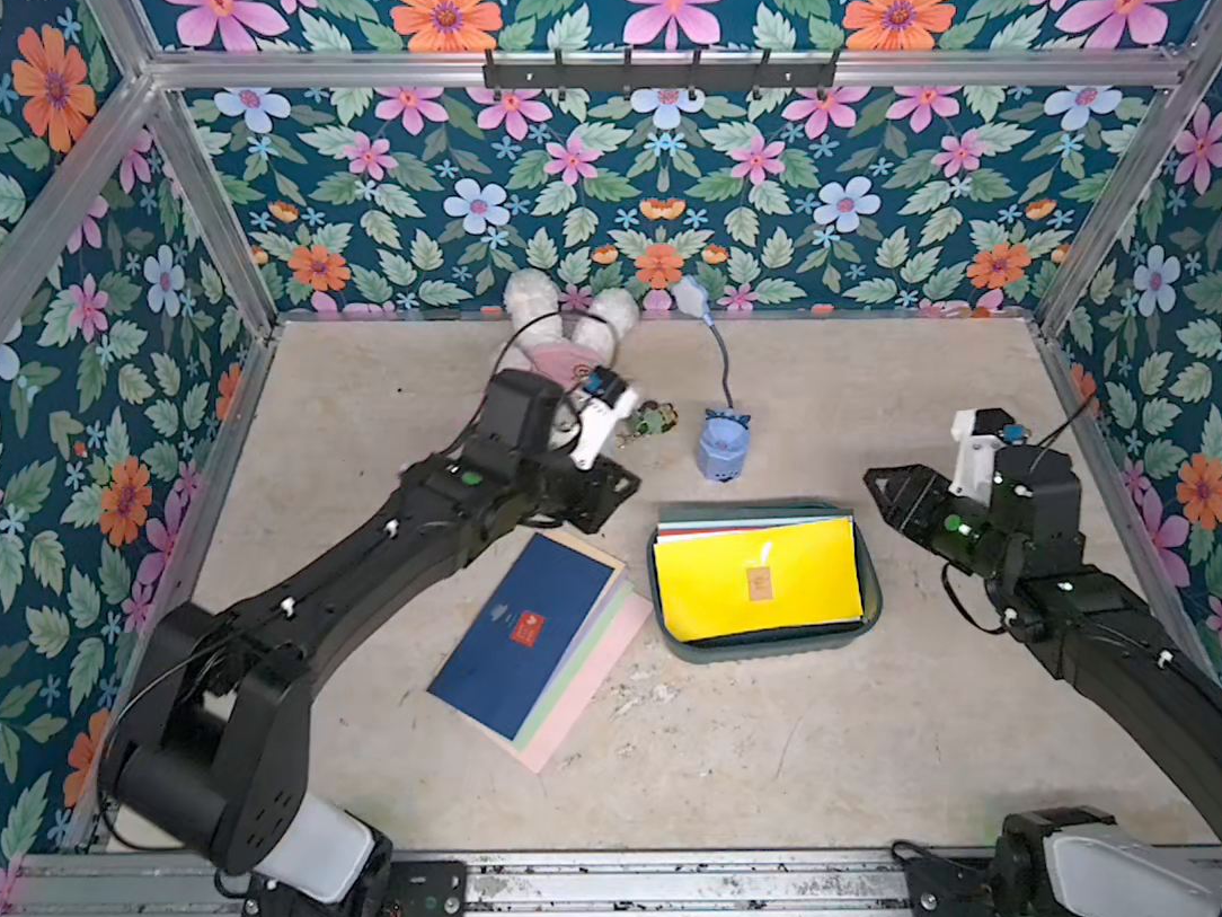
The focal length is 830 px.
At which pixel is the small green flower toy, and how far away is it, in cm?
(657, 420), 108.6 cm
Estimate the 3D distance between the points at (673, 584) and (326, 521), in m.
0.434
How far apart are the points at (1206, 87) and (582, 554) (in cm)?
89.8
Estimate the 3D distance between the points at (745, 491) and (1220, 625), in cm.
55.1
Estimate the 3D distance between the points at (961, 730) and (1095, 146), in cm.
73.5
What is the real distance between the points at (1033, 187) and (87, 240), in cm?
113.9
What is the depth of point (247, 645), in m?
0.464
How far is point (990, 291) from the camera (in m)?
1.236
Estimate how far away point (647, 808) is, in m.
0.810
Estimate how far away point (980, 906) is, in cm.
74.6
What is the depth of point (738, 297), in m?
1.241
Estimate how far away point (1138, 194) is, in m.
1.063
